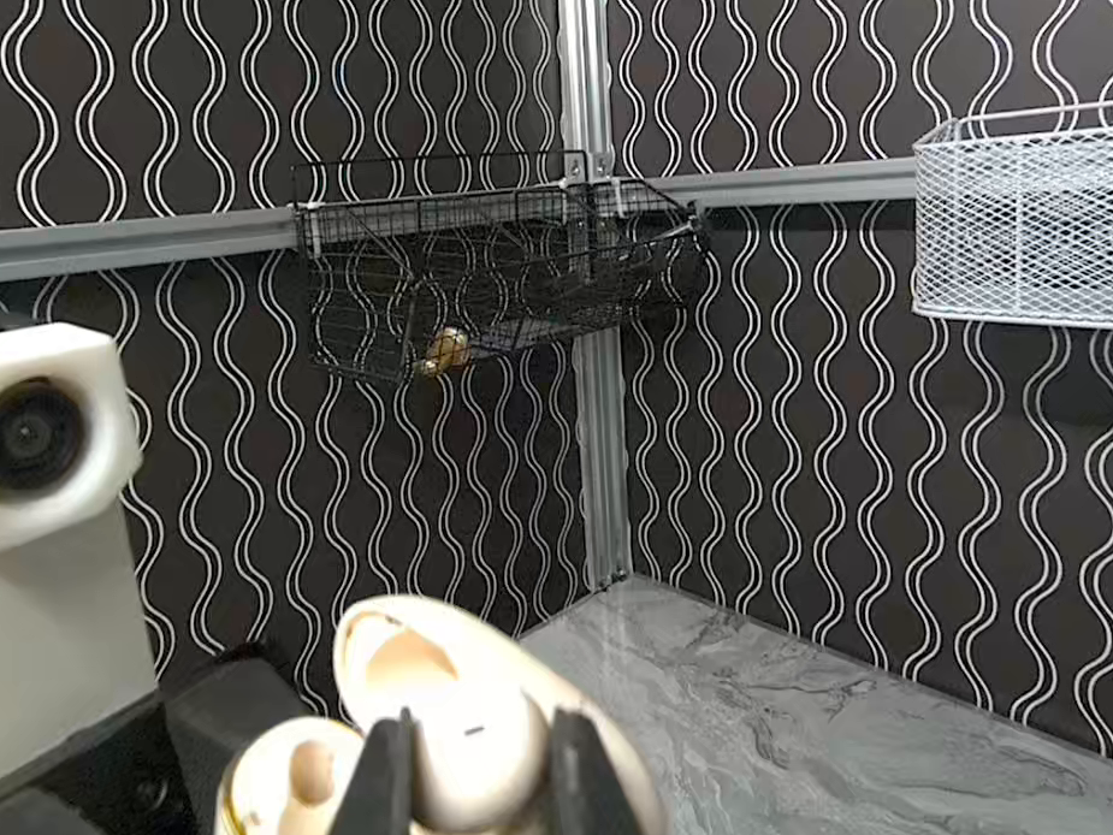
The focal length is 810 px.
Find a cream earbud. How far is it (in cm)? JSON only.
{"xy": [484, 738], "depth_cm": 8.6}
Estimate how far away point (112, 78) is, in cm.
56.5
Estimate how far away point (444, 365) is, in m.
0.593
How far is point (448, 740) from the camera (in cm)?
8.6
